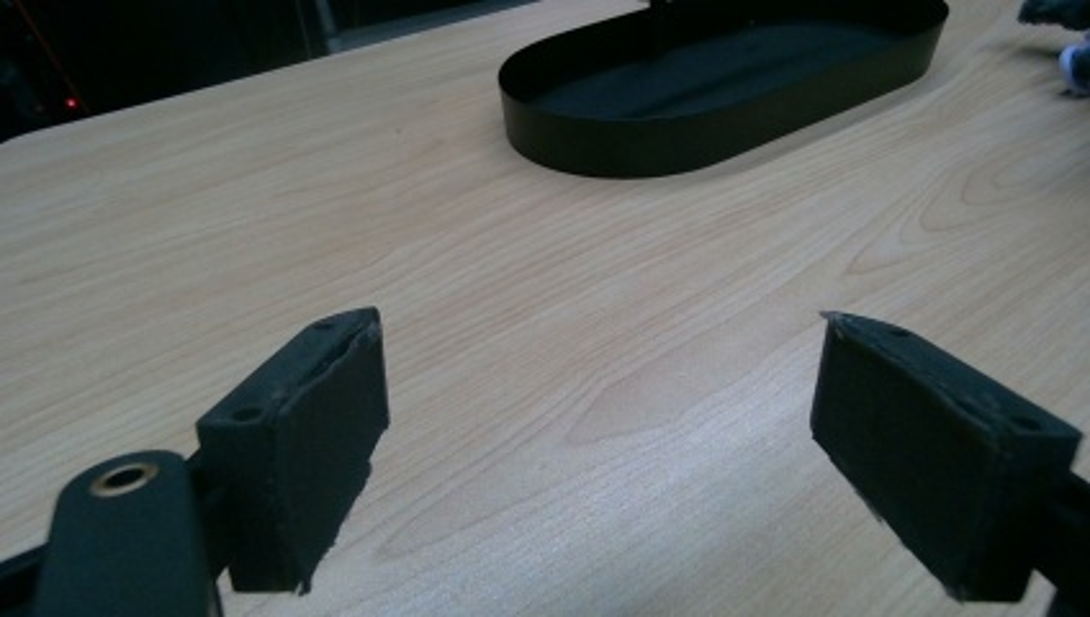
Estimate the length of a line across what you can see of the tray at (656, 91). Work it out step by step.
Actual span ≈ 22.8 cm
Edges: (502, 88), (895, 88)
Span in the image = 895 - 502 = 393 px
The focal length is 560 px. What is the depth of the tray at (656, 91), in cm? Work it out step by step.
Distance = focal length * actual span / span in the image = 560 * 22.8 / 393 = 32.5 cm
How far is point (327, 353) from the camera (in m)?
0.08
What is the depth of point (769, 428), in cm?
16.3
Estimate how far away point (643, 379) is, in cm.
18.2
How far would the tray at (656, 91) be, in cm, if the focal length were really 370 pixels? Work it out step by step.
Distance = focal length * actual span / span in the image = 370 * 22.8 / 393 = 21.5 cm
